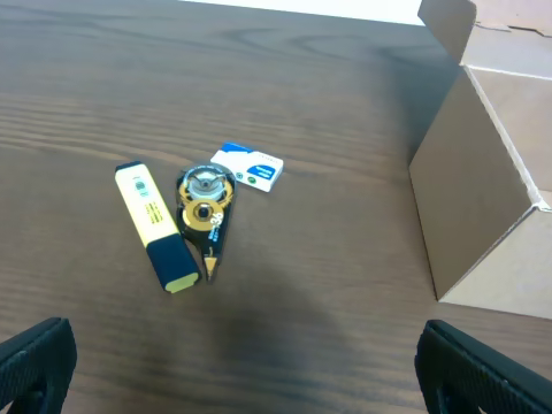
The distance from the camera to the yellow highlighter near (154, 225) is 247 mm.
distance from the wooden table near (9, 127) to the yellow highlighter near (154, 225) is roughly 190 mm
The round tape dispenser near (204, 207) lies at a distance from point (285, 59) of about 268 mm.
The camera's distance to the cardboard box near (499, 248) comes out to 218 mm.
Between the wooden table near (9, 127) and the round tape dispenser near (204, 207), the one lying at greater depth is the wooden table.
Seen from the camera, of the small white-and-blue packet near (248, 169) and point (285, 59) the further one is point (285, 59).
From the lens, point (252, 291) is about 243 mm away.
